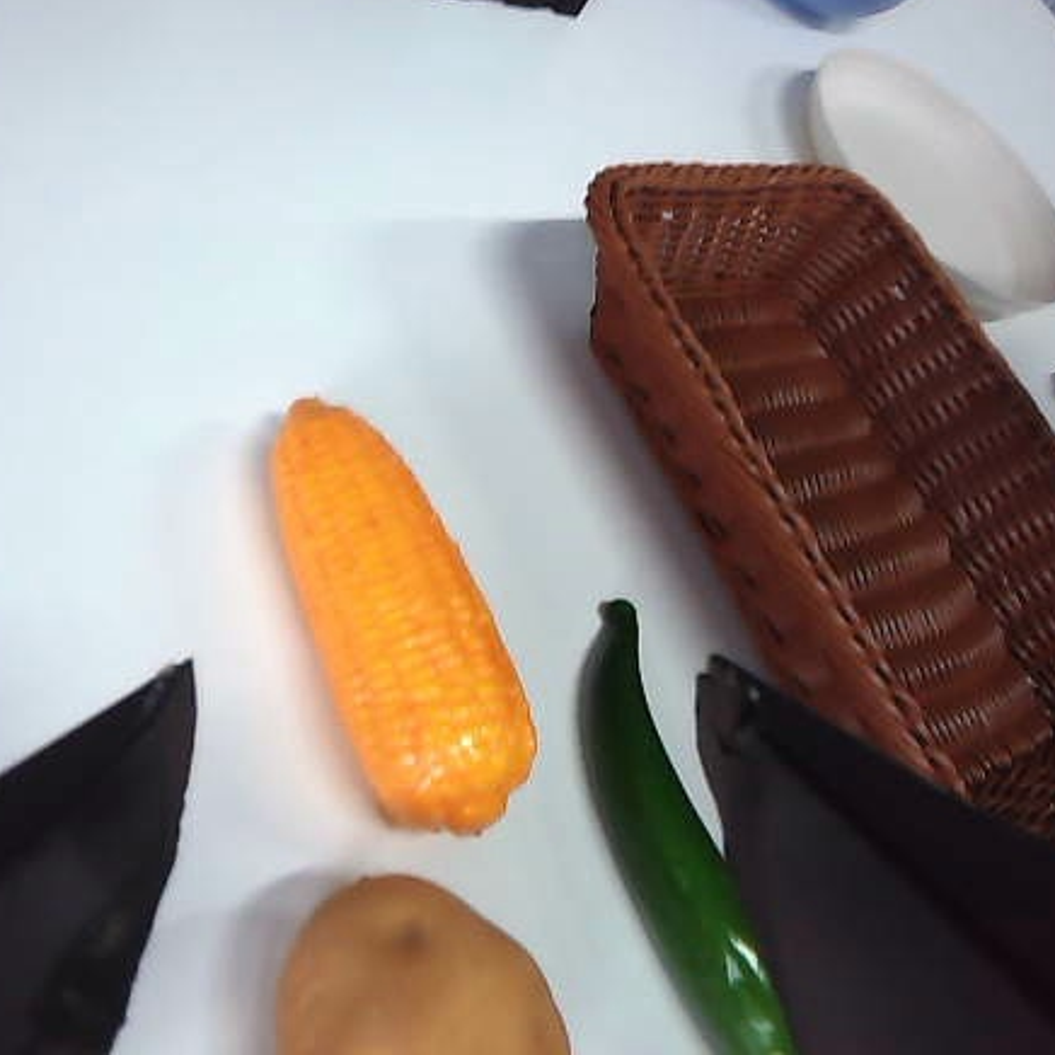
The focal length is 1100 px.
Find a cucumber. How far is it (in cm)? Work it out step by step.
Pixel: (673, 840)
Endpoints: (616, 859), (705, 826)
Apparent span = sqrt((705 - 616)^2 + (859 - 826)^2) = 95 px
Physical span: about 2.9 cm
Distance = focal length * physical span / apparent span = 1100 * 2.9 / 95 = 33.6 cm
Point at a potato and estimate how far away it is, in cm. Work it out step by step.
Pixel: (419, 969)
Endpoints: (284, 965), (535, 965)
Apparent span = 535 - 284 = 251 px
Physical span: about 5.6 cm
Distance = focal length * physical span / apparent span = 1100 * 5.6 / 251 = 24.5 cm
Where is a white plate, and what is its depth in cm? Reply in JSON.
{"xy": [940, 170], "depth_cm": 69.7}
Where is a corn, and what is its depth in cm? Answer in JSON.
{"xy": [395, 610], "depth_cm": 27.9}
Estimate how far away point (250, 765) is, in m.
0.306
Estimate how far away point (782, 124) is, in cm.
64.7
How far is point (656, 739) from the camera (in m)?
0.341
